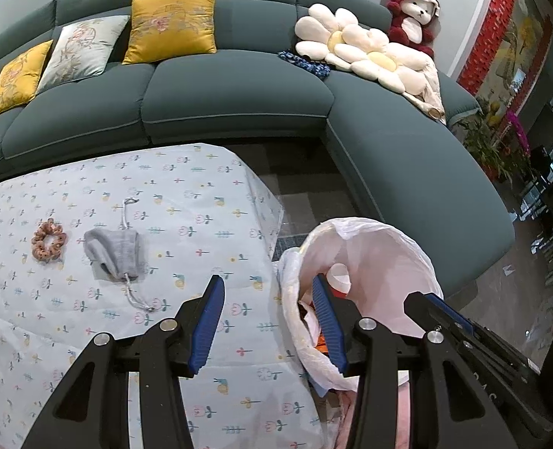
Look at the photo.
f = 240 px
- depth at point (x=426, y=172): 23.6 inches
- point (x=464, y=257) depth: 19.0 inches
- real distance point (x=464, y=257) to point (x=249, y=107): 31.8 inches
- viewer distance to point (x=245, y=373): 8.9 inches
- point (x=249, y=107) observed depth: 28.7 inches
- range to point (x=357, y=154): 27.0 inches
